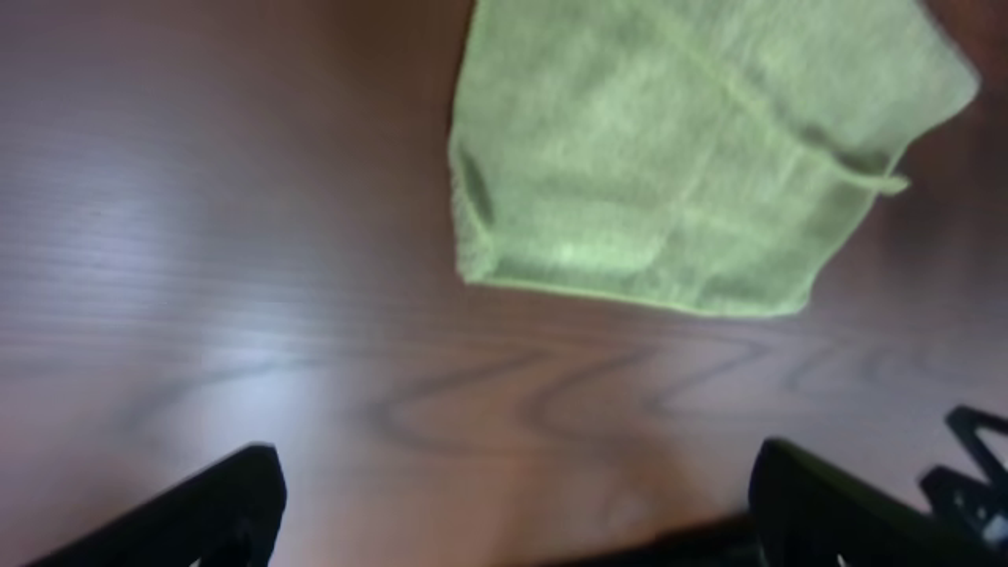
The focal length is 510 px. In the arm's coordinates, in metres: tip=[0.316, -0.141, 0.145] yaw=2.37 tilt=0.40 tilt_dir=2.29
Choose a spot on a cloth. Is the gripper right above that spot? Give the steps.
Cloth: at (684, 131)
Where the gripper would land: (366, 205)
Error right in the image ≈ 0.164 m
Error up in the image ≈ 0.021 m
Image right, in the arm's axes = (cos(yaw), sin(yaw)) = (cos(2.37), sin(2.37)) = (-0.717, 0.697)
Image up, in the arm's axes = (-sin(yaw), cos(yaw)) = (-0.697, -0.717)
Move = error right * image right + error up * image up = 0.164 * (-0.717, 0.697) + 0.021 * (-0.697, -0.717) = (-0.132, 0.099) m
New position = tip + move = (0.316, -0.141) + (-0.132, 0.099) = (0.184, -0.042) m
Distance to move = sqrt((-0.132)^2 + 0.099^2) = 0.165 m
Lined up (within 0.02 m)? 0.165 >= 0.02, so no
